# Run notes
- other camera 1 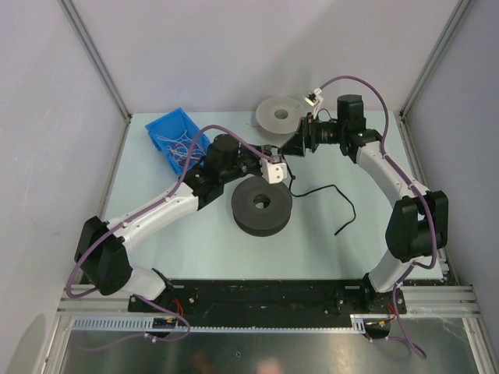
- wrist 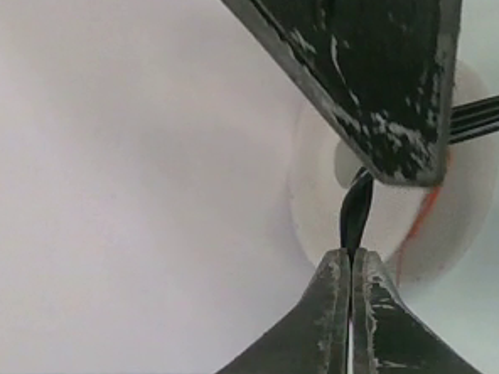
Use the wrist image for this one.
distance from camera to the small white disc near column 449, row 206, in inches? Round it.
20
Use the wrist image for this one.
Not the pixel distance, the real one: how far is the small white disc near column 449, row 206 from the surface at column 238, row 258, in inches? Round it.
8
